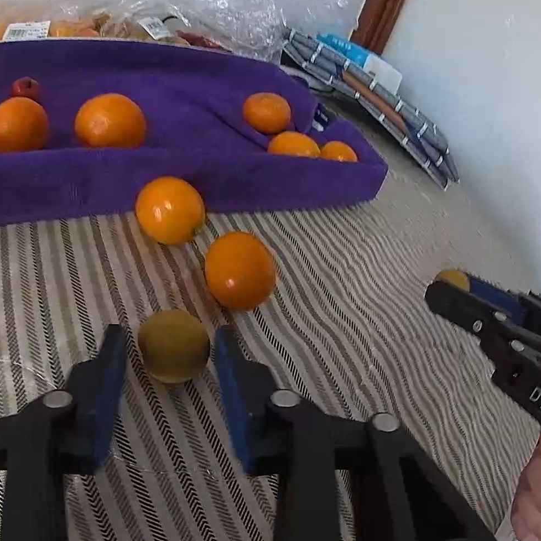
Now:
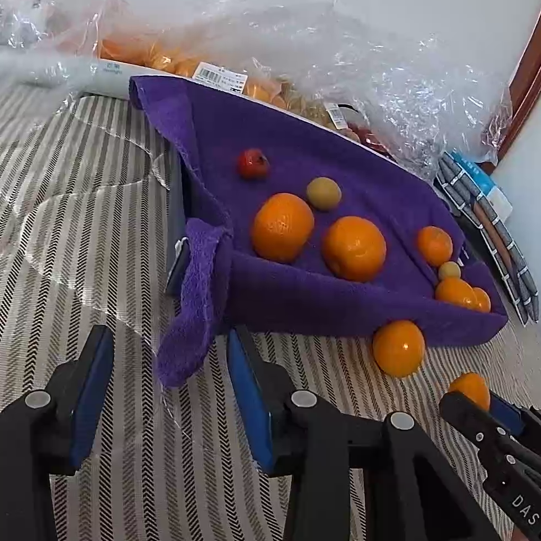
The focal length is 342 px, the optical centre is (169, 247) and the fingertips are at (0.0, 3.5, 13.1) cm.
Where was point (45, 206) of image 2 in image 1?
out of view
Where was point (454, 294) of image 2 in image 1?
[284, 146]
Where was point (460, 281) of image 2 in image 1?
[296, 134]
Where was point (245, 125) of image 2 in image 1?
[37, 62]
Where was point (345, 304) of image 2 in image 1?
[70, 170]
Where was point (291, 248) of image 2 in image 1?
[17, 140]
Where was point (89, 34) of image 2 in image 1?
out of view
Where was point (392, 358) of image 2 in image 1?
[157, 223]
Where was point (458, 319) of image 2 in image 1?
[296, 170]
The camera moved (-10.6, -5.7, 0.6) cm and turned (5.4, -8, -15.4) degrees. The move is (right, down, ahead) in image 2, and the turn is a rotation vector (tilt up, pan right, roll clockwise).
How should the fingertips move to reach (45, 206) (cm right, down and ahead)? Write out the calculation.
Match in image 1: out of view, so can't triangulate
Depth ≈ 17.9 cm
Right of the camera ≈ -6.9 cm
Down from the camera ≈ -2.3 cm
Offset = (right, down, depth) - fingertips = (-6.9, -2.3, 17.9) - (0.0, 3.5, 13.1) = (-6.9, -5.8, 4.8) cm
Would the fingertips close on that exact spot? no
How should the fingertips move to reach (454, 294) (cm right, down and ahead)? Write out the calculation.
Match in image 1: (284, 146)
Lens distortion: too large to triangulate
Depth ≈ 19.7 cm
Right of the camera ≈ 22.5 cm
Down from the camera ≈ 3.6 cm
Offset = (right, down, depth) - fingertips = (22.5, 3.6, 19.7) - (0.0, 3.5, 13.1) = (22.5, 0.1, 6.6) cm
Would the fingertips close on that exact spot? no
